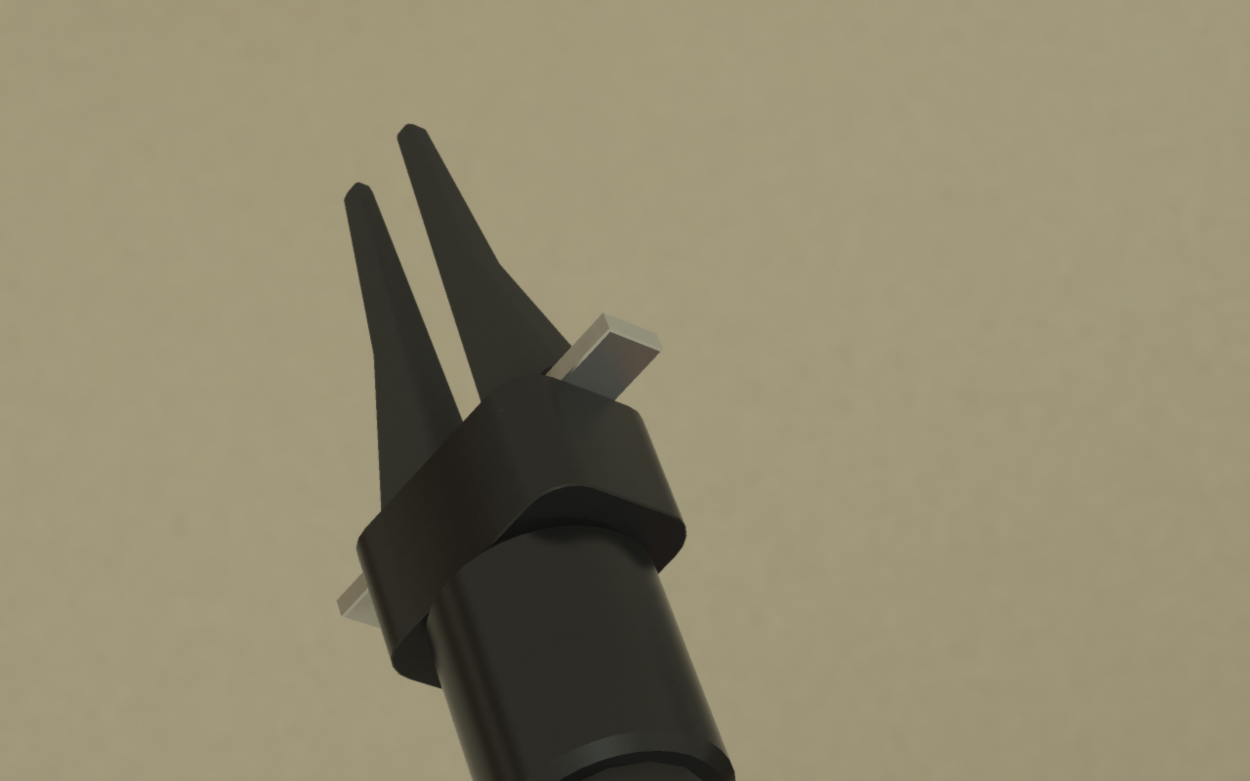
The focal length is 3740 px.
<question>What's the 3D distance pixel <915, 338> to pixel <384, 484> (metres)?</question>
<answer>1.20</answer>
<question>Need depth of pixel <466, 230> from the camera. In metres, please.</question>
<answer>0.89</answer>
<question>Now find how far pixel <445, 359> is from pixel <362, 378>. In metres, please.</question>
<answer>0.05</answer>
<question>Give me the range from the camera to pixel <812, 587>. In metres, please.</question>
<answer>1.95</answer>
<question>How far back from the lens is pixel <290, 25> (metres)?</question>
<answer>2.11</answer>
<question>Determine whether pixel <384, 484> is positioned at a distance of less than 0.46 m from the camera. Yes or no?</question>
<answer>No</answer>
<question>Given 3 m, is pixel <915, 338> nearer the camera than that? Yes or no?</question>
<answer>Yes</answer>
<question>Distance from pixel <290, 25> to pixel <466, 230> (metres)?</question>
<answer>1.24</answer>
